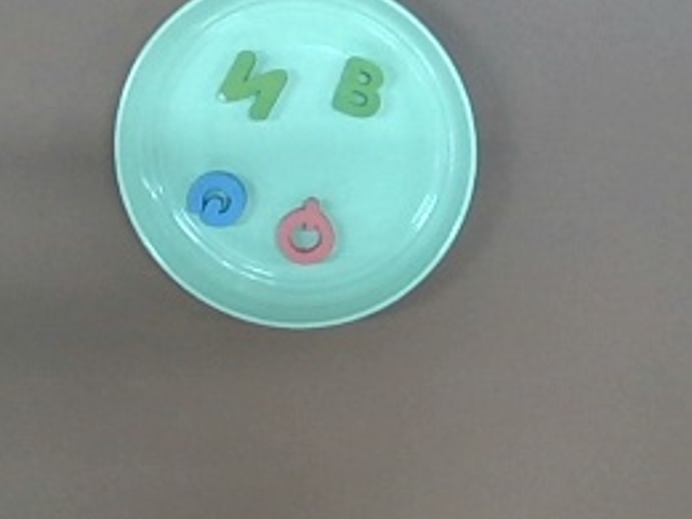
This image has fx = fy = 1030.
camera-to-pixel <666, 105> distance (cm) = 56.4
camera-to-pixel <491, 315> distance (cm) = 60.4
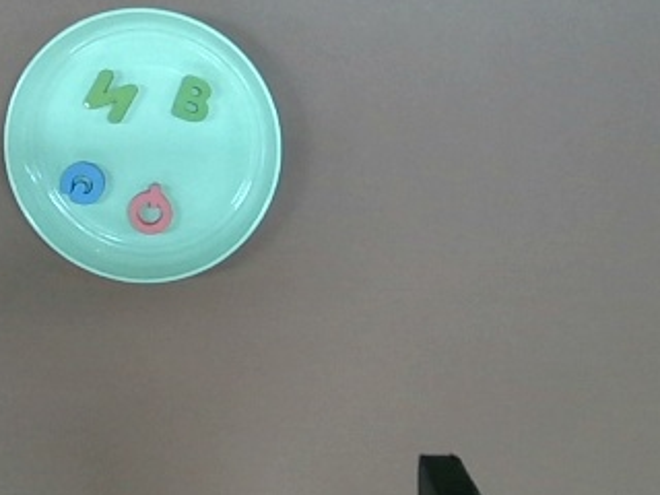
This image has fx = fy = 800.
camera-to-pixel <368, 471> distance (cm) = 66.4
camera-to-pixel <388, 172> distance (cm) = 59.9
